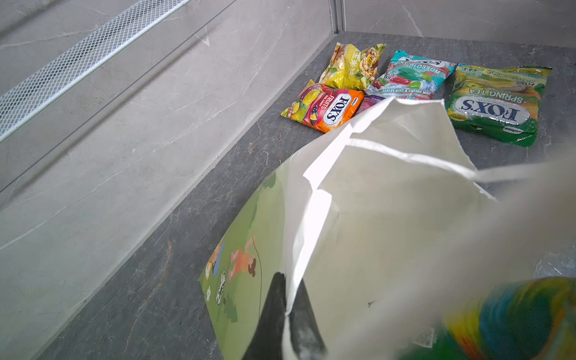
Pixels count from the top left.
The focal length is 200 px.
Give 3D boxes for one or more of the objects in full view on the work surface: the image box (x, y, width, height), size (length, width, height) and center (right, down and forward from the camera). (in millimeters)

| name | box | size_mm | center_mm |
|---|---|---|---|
| orange candy bag | [281, 80, 83, 53] | [149, 125, 35] | [84, -166, 481] |

